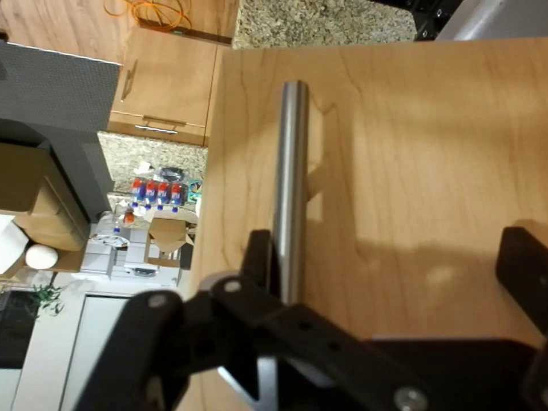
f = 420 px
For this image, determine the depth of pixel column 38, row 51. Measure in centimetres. 326.2 centimetres
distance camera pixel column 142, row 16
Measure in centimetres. 288.3 centimetres
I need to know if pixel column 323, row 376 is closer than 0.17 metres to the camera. yes
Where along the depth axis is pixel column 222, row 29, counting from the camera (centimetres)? 294.2 centimetres
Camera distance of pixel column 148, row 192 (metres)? 2.680 metres
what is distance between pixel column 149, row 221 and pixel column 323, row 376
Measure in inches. 116.6 inches
